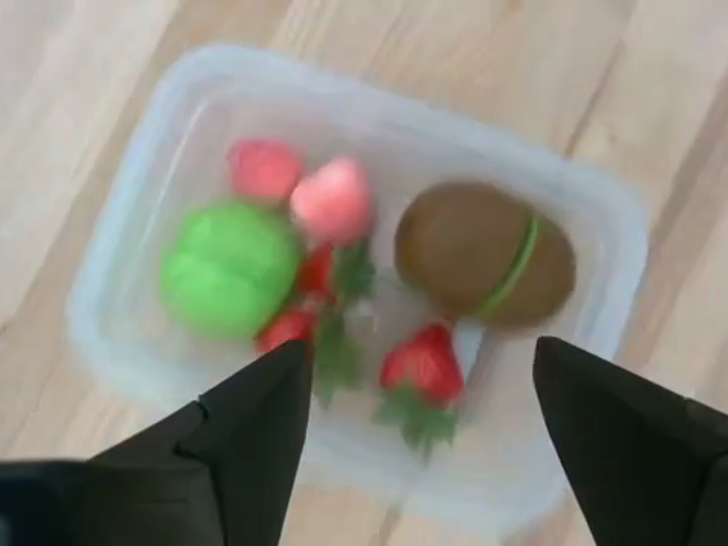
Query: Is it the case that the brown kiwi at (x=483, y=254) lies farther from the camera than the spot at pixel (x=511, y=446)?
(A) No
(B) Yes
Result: A
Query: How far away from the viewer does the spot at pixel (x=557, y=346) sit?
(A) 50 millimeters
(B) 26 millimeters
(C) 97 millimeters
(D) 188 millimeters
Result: C
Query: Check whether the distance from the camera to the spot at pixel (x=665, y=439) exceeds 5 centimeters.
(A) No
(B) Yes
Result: B
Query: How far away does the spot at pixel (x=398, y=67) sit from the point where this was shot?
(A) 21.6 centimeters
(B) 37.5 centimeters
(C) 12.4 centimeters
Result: A
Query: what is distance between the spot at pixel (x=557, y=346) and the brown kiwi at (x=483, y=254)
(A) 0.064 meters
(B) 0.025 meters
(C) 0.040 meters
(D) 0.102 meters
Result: A
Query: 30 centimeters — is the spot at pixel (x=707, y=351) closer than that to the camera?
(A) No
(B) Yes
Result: B
